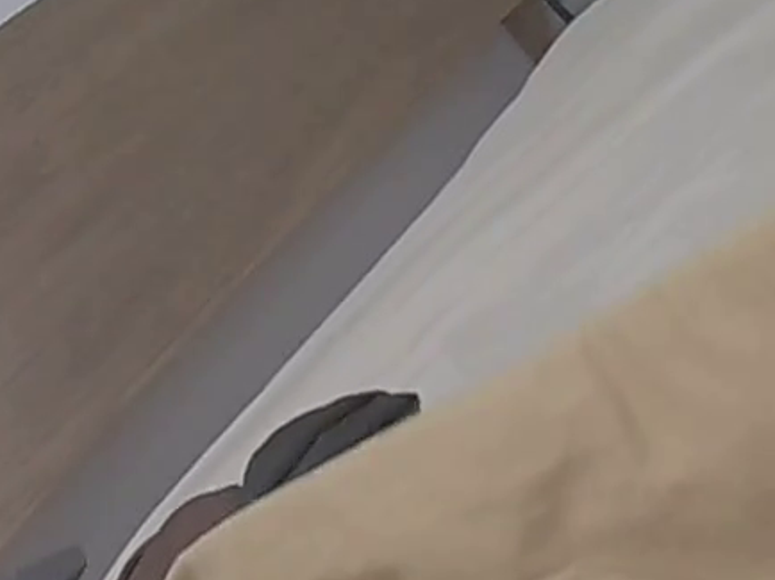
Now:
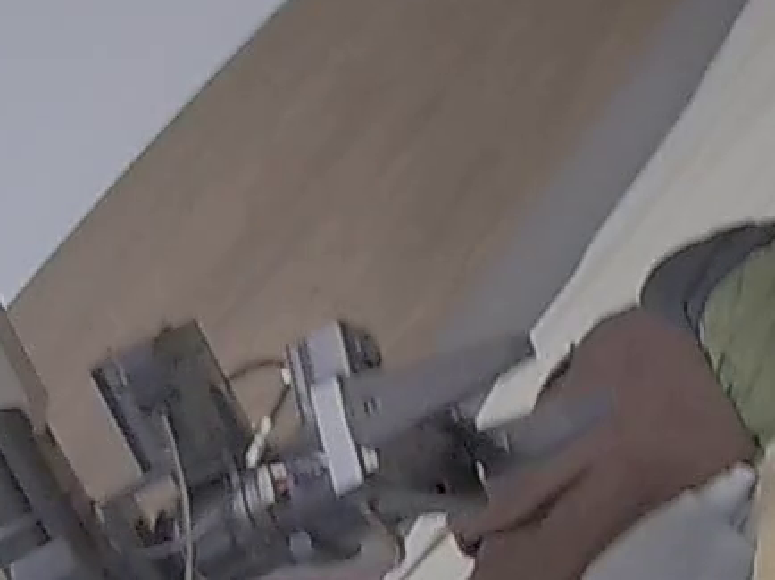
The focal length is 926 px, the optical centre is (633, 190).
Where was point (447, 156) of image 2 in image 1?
[112, 266]
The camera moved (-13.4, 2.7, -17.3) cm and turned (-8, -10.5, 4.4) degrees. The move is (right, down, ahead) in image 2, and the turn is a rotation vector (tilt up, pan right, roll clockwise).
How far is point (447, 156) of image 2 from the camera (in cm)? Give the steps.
Same point in image 1: (112, 266)
Lens distortion: too large to triangulate
Depth ≈ 114.2 cm
